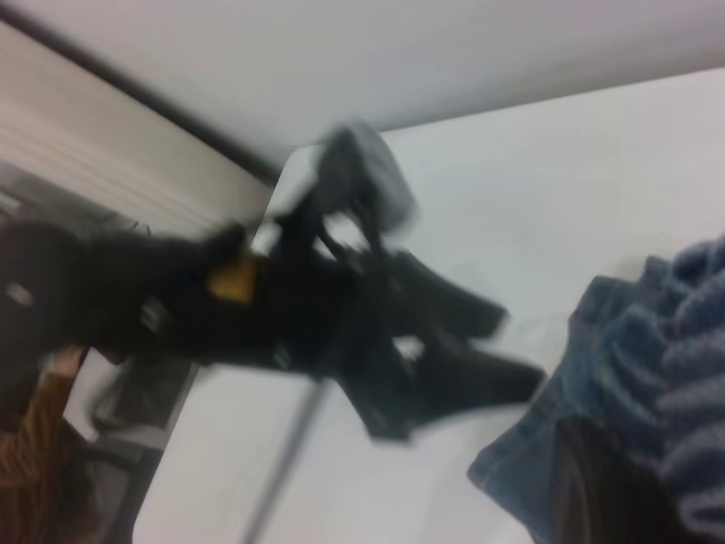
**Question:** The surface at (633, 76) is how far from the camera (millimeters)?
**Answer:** 580 millimeters

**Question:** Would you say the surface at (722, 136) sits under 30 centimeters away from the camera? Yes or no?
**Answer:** No

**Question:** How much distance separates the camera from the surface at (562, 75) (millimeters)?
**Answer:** 611 millimeters

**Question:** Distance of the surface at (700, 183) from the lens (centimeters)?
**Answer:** 45.3 centimeters

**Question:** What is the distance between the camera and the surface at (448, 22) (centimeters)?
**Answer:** 59.3 centimeters

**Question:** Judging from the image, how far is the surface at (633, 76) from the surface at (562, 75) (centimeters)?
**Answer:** 6.0 centimeters

